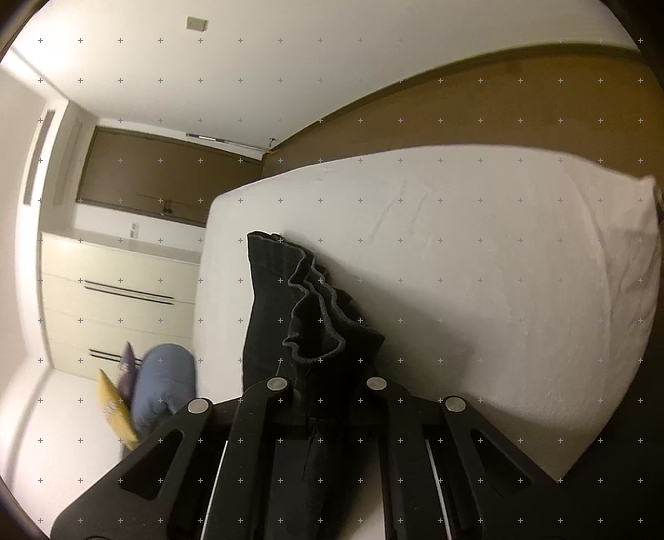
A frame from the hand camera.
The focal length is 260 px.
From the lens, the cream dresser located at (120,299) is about 192 cm away.
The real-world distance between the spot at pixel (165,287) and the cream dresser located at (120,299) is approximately 54 cm.
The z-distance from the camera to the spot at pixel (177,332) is 221 cm.
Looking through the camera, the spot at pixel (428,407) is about 7 cm away.
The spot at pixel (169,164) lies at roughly 216 cm from the camera.
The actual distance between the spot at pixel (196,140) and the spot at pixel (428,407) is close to 298 cm.
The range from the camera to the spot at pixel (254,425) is 6 cm.
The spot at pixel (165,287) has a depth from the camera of 215 cm.
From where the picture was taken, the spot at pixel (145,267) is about 203 cm away.
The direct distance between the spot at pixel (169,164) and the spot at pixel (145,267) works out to 111 cm.
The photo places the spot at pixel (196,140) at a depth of 221 cm.
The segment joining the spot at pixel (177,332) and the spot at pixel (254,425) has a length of 272 cm.
